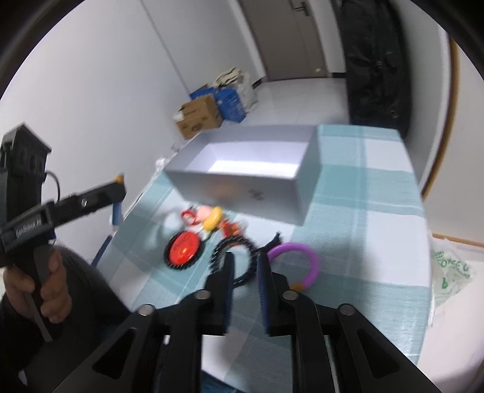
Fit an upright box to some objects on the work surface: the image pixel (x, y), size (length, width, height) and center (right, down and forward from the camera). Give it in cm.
yellow toy: [213, 221], [2.9, 1.3, 2.0], [-3.0, 2.9, 20.8] cm

